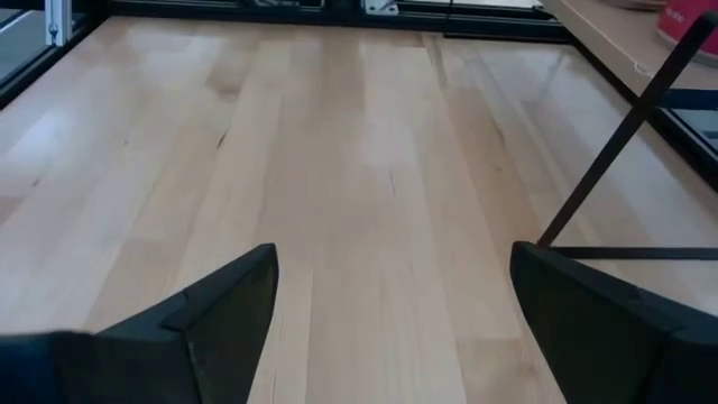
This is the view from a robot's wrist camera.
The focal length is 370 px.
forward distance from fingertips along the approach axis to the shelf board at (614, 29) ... 15.0 centimetres.
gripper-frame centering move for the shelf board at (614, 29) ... 14.6 centimetres to the right, 7.6 centimetres up.
